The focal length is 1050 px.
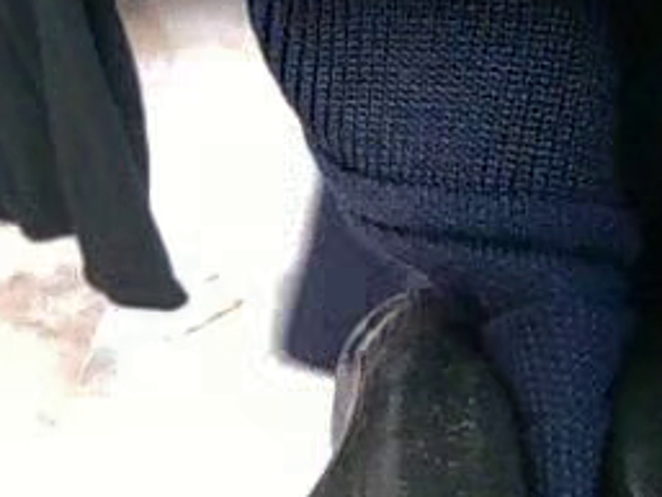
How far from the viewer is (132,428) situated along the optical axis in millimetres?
1029

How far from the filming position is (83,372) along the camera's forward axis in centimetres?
108.2

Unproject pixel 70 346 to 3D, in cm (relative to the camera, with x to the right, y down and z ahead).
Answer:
(-26.3, 10.1, 110.8)

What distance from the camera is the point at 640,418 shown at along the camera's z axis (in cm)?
6.6

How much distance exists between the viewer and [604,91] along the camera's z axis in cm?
7.5

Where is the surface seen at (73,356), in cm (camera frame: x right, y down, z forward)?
(-25.8, 11.1, 109.6)

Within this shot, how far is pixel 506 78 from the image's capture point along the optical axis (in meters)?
0.073

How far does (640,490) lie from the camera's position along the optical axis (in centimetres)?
6.1

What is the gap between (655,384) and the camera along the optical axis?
0.068m

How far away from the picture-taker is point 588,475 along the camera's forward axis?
0.216 feet

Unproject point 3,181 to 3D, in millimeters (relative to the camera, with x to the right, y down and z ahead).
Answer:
(-283, -58, 955)

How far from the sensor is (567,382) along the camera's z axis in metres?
0.069
